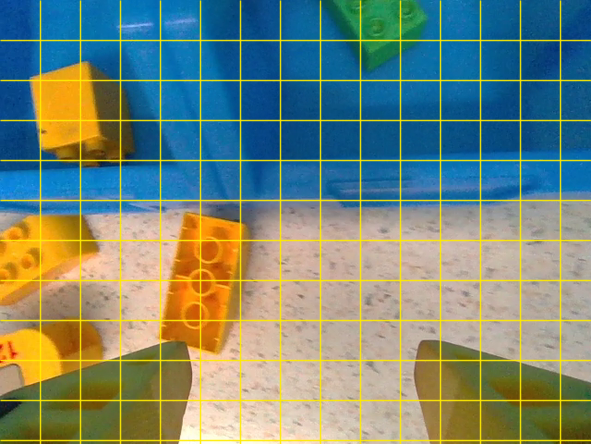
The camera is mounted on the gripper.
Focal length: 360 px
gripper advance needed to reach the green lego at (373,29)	12.8 cm
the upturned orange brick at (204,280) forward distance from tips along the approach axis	8.0 cm
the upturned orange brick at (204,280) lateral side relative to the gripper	left
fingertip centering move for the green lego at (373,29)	3.5 cm right, 8.0 cm up
